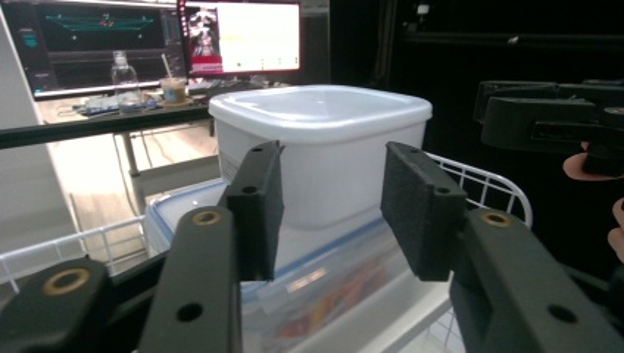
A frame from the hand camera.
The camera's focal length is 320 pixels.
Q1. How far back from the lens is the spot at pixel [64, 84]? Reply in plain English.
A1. As far as I can tell, the spot at pixel [64, 84] is 121.2 centimeters from the camera.

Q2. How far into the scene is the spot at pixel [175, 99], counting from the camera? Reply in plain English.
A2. As far as I can tell, the spot at pixel [175, 99] is 117.2 centimeters from the camera.

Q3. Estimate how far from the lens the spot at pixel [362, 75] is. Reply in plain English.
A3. The spot at pixel [362, 75] sits 147.6 centimeters from the camera.

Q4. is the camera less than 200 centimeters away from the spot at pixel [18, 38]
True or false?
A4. true

